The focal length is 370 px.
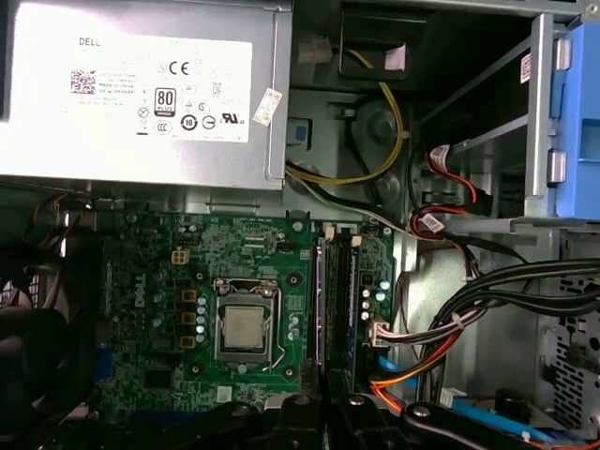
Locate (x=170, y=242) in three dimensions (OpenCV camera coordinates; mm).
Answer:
(-102, 10, 295)

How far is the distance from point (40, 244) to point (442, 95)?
0.299 meters

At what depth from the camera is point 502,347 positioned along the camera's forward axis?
329 millimetres

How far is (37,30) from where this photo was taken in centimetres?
15.2

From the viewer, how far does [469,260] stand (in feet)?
0.899

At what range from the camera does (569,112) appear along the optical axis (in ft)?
0.510

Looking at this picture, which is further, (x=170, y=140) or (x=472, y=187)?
(x=472, y=187)

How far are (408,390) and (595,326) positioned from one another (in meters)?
0.151

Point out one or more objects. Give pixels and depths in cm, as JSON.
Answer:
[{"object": "power supply", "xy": [142, 94], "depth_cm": 15.4}, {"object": "socket rails", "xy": [339, 300], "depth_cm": 29.4}]

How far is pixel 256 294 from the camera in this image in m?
0.293

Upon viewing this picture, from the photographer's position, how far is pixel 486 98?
21.1 cm

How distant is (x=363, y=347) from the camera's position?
29.3 centimetres

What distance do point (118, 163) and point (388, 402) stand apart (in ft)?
0.767

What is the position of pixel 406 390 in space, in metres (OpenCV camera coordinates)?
(0.082, 0.123, 0.283)

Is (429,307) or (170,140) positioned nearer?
(170,140)

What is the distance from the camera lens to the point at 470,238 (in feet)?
0.794

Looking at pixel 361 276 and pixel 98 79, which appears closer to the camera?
pixel 98 79

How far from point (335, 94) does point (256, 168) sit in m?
0.183
